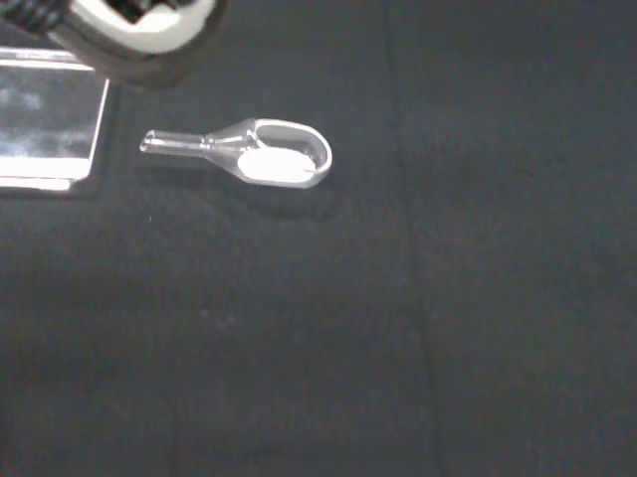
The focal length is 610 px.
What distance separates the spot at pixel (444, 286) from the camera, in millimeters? 348 millimeters
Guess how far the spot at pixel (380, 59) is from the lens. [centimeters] 44.3 centimeters
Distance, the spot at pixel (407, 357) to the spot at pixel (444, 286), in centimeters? 5.0 centimeters
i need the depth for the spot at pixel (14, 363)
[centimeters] 30.4 centimeters
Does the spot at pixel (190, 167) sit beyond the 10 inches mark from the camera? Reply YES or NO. YES
